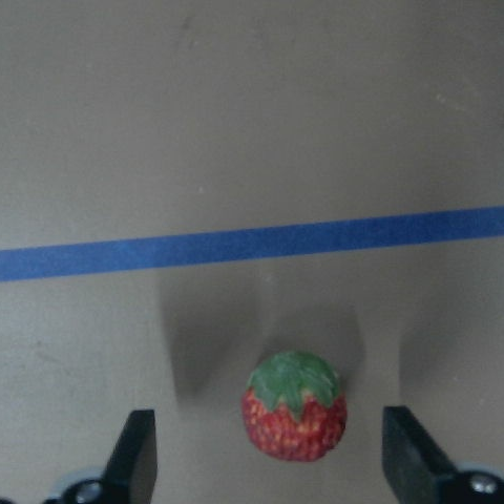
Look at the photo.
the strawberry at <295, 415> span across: 3.1 cm
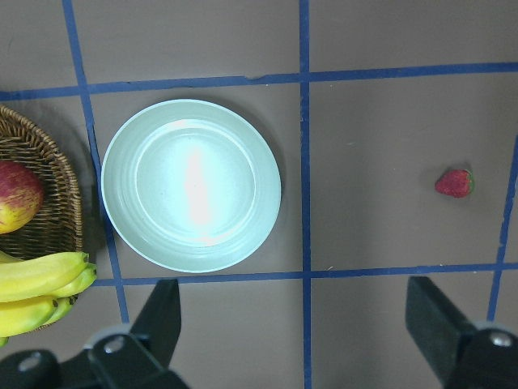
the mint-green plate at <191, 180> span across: 19.4 cm
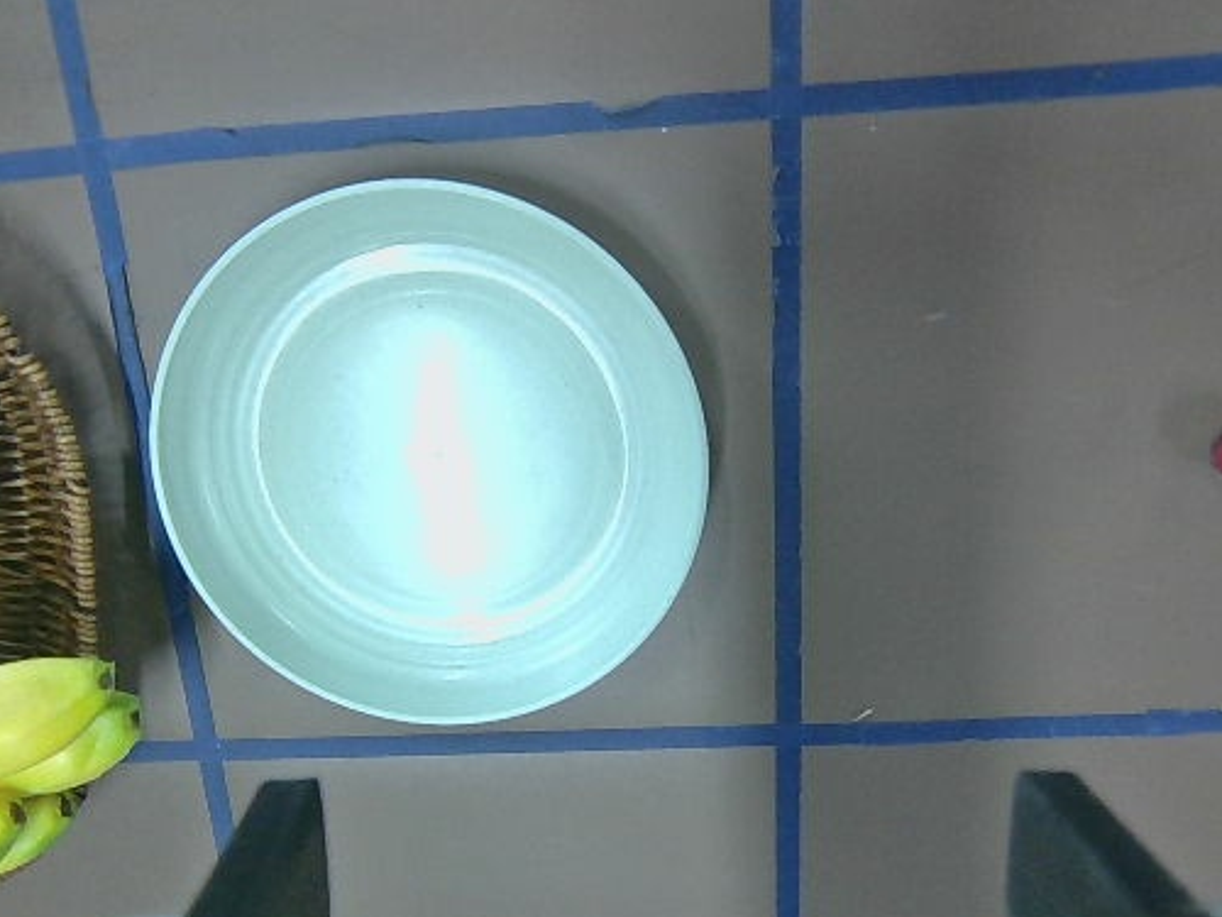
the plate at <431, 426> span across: 19.5 cm
